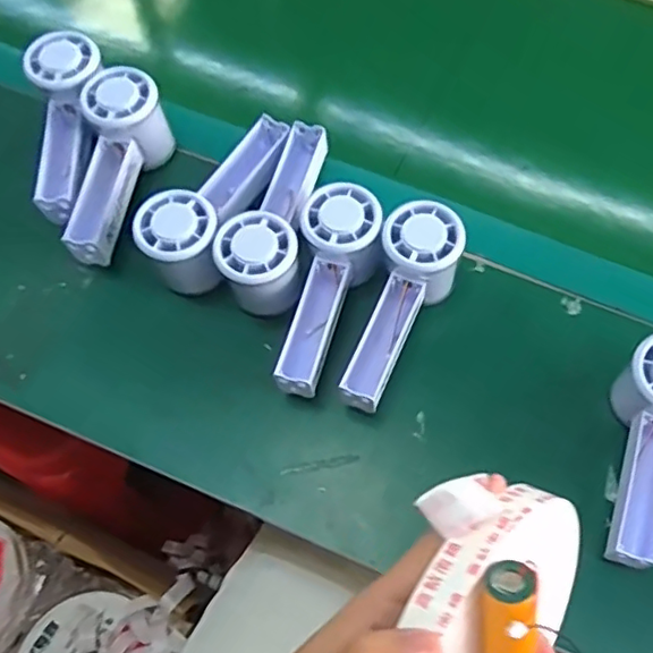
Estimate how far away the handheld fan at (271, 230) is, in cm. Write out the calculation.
Opposite edges: (296, 123), (257, 316)
Actual size ≈ 14.9 cm
Apparent size = √((296 − 257)² + (316 − 123)²) = 197 px
Focal length ≈ 650 px
Depth = focal length × actual size / apparent size = 650 × 14.9 / 197 = 49.2 cm
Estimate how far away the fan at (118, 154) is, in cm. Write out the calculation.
Opposite edges: (131, 66), (104, 268)
Actual size ≈ 15.7 cm
Apparent size = √((131 − 104)² + (268 − 66)²) = 204 px
Depth = focal length × actual size / apparent size = 650 × 15.7 / 204 = 50.0 cm
